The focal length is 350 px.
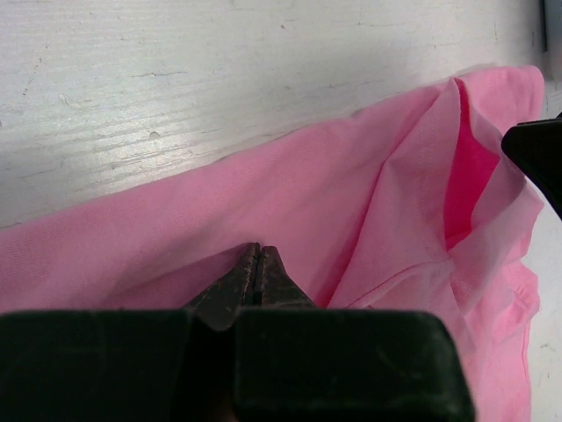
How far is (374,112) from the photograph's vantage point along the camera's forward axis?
185 millimetres

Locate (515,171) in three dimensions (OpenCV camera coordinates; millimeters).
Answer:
(119, -21, 168)

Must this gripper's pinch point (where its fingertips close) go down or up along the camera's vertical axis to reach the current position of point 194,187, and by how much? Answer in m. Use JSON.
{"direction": "up", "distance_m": 0.027}

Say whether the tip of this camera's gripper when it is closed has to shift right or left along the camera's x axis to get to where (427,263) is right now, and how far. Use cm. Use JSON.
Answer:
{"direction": "right", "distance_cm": 8.3}

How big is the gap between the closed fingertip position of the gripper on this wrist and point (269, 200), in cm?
2.3

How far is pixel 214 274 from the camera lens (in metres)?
0.141

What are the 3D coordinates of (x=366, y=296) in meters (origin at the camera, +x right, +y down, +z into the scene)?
(0.042, 0.038, 0.158)

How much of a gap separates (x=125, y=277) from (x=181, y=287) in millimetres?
22

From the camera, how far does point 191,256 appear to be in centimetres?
13.5

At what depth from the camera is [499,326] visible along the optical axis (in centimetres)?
26.8

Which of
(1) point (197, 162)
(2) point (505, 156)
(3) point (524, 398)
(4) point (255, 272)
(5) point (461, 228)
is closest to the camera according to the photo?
(4) point (255, 272)

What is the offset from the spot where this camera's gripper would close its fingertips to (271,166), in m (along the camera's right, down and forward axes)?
(0.004, -0.038, 0.002)

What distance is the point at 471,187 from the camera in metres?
0.187

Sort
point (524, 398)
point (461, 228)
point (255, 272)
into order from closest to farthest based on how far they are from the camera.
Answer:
point (255, 272)
point (461, 228)
point (524, 398)

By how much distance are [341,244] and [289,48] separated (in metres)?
0.097

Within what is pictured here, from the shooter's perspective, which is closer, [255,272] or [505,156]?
[255,272]

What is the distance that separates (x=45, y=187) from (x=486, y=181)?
201 mm

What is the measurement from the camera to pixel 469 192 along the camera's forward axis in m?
0.188

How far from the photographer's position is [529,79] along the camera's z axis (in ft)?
0.771

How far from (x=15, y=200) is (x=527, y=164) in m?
0.201

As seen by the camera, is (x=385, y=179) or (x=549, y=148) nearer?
(x=549, y=148)

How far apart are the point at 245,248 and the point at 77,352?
115 mm

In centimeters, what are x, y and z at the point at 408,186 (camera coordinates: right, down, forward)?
(7.3, -1.5, 18.6)

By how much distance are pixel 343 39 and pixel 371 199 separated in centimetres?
8.4

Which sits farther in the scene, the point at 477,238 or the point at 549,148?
the point at 477,238

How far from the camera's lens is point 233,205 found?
142 millimetres

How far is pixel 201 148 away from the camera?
0.455ft
